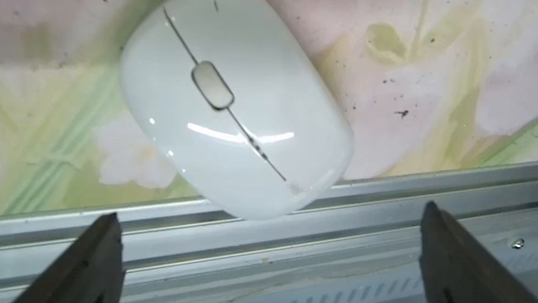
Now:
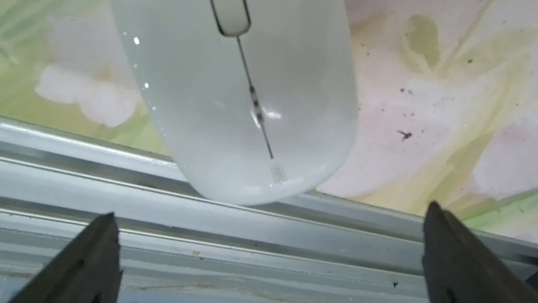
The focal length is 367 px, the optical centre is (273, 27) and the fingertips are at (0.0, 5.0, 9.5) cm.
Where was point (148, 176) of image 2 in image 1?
[205, 213]
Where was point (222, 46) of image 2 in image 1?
[218, 118]
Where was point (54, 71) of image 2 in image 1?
[108, 164]
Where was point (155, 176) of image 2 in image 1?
[211, 212]
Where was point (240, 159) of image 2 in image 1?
[261, 188]
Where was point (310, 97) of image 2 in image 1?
[299, 127]
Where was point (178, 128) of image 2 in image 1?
[208, 182]
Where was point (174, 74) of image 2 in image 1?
[191, 147]
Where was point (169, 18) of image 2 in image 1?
[174, 112]
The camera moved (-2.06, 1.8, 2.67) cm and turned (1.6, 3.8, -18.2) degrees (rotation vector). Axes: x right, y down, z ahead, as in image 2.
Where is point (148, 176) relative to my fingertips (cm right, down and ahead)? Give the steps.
In image 1: (205, 213)
Lens distortion: small, but non-square pixels can throw off triangulation
Depth by eye: about 15.0 cm
Right of the camera: about -5.1 cm
Down from the camera: about 5.7 cm
From the fingertips = (right, down, depth) - fingertips = (-5.1, 5.7, 15.0) - (0.0, 5.0, 9.5) = (-5.1, 0.7, 5.5) cm
Would the fingertips close on that exact spot? no
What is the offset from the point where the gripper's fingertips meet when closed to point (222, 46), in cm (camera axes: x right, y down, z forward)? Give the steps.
In image 1: (218, 118)
Lens distortion: small, but non-square pixels can throw off triangulation
Depth by eye: about 8.8 cm
Right of the camera = (x - centre x) * depth / focal length = (222 - 273) * 8.8 / 367 = -1.2 cm
Down from the camera = (y - centre y) * depth / focal length = (46 - 27) * 8.8 / 367 = 0.5 cm
From the fingertips = (right, down, depth) - fingertips = (-1.2, 0.5, 8.8) - (0.0, 5.0, 9.5) = (-1.2, -4.5, -0.7) cm
Would the fingertips close on that exact spot? no
